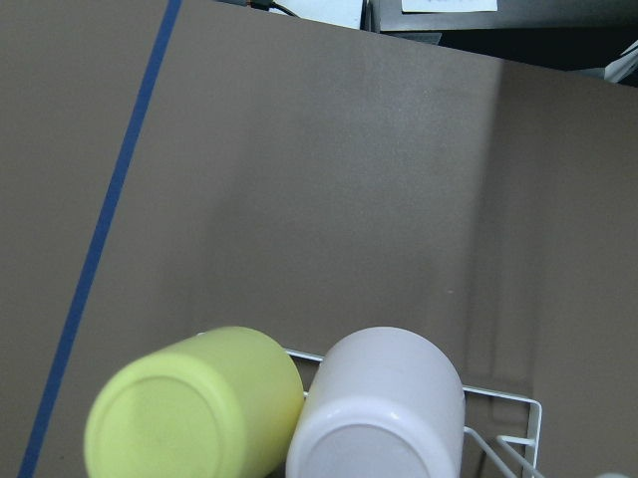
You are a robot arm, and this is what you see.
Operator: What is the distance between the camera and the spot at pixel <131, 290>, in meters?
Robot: approximately 0.322 m
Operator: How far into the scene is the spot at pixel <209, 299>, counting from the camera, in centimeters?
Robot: approximately 32.0 cm
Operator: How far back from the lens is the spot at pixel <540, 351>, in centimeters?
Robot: approximately 31.1 cm
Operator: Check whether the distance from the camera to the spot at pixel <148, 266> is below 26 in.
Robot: yep
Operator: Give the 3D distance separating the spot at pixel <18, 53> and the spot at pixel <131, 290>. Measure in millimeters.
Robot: approximately 204 mm
